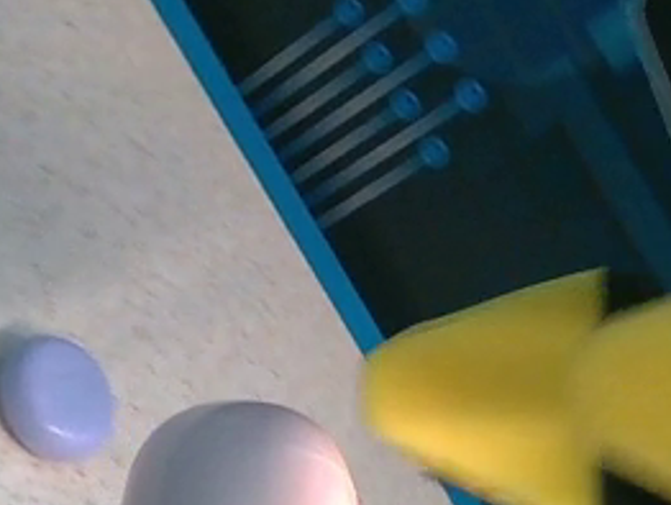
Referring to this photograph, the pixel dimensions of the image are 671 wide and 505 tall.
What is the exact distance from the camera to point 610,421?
13.3cm

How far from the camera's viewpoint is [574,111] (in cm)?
64.4

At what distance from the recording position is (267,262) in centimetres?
59.6

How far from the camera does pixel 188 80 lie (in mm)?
636

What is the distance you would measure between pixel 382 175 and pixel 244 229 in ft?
0.44

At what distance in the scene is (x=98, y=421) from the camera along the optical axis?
366mm

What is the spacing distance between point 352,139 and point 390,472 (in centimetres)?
23.3

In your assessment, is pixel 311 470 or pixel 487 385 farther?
pixel 487 385

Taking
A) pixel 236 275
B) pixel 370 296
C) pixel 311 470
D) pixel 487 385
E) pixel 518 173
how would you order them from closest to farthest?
pixel 311 470
pixel 487 385
pixel 236 275
pixel 518 173
pixel 370 296

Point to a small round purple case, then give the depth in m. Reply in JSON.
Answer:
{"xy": [52, 396], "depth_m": 0.352}

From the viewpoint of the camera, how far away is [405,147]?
684 mm

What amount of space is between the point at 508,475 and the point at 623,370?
0.265 ft

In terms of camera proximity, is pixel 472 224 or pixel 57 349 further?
pixel 472 224

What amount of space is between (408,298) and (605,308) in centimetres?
48.0

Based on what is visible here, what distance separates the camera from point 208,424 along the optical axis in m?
0.08

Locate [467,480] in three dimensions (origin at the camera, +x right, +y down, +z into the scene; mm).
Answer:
(27, 47, 207)

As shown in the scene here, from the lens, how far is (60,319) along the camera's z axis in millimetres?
409

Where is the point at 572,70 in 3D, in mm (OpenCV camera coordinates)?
(144, -111, 641)
